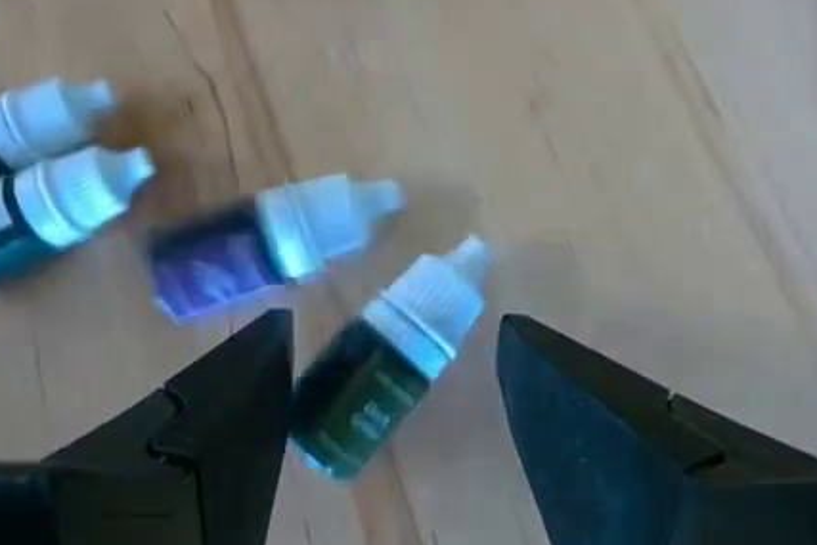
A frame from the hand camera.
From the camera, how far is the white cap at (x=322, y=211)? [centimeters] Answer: 11.6 cm
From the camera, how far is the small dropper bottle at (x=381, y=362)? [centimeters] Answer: 10.4 cm
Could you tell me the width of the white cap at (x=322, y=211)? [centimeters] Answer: 1.5 cm
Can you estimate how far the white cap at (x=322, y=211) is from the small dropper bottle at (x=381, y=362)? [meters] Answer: 0.030 m
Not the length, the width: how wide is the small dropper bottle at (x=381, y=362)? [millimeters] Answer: 17 mm
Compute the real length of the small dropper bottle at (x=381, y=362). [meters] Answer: 0.051 m
